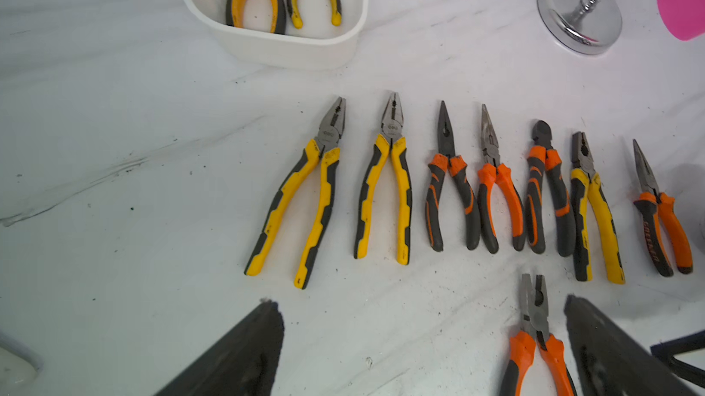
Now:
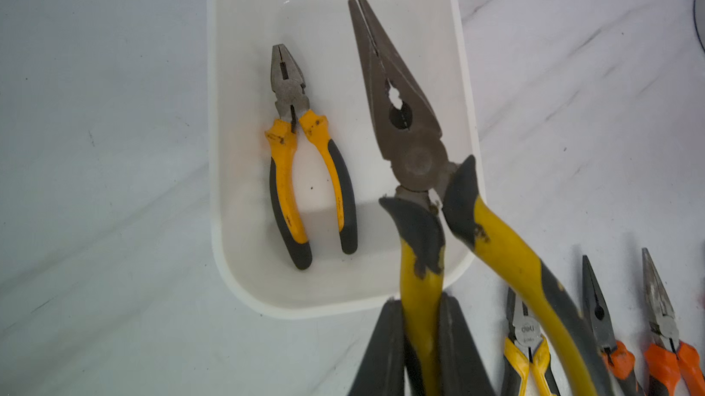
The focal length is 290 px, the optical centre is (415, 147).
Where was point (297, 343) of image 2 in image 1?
[219, 103]
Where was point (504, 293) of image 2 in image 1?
[382, 111]
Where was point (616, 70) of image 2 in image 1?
[482, 12]
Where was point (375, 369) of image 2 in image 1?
on the gripper
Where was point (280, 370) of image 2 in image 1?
[201, 116]
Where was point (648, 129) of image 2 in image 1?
[499, 49]
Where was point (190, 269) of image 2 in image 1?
[151, 37]
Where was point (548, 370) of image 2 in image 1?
[402, 154]
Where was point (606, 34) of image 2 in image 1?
out of view
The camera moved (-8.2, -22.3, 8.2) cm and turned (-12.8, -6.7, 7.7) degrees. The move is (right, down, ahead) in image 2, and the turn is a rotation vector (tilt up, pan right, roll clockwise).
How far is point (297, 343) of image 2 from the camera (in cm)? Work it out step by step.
Match in image 1: (219, 103)
Lens distortion: small, but non-square pixels can throw off triangulation
Depth ≈ 21.9 cm
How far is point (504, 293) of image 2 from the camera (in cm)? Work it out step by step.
Match in image 1: (382, 111)
Lens distortion: small, but non-square pixels can throw off triangulation
Depth ≈ 24.3 cm
